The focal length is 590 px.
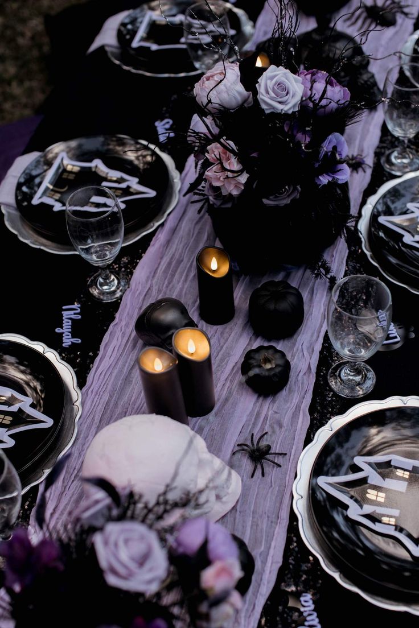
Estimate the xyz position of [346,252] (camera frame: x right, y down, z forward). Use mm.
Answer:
(341, -154, 1474)

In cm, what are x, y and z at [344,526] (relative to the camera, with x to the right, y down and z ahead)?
(23, 36, 100)

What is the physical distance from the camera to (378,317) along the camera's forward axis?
111cm

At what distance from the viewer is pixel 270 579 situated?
1001mm

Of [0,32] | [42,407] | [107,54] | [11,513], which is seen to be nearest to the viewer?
[11,513]

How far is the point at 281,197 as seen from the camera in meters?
1.24

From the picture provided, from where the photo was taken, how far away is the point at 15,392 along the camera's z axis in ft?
3.97

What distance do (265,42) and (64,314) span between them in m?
1.04

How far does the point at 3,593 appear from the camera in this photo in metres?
1.02

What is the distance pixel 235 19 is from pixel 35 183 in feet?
3.00

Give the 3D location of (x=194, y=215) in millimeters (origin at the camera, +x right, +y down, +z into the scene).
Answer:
(-40, -263, 1582)

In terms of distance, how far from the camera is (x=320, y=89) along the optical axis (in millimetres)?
1175

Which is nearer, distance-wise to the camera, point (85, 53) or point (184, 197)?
point (184, 197)

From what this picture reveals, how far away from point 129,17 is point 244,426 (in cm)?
156

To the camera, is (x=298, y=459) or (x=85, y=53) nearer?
(x=298, y=459)

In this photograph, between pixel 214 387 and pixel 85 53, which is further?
pixel 85 53

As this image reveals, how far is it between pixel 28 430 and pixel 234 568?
622 mm

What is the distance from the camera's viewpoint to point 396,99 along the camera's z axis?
1578 mm

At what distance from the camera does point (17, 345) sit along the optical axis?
1.29 meters

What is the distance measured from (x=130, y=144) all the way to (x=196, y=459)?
103 cm

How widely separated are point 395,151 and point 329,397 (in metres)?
0.82

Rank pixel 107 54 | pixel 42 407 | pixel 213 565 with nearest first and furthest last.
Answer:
pixel 213 565
pixel 42 407
pixel 107 54

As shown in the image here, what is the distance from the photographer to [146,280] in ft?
4.79
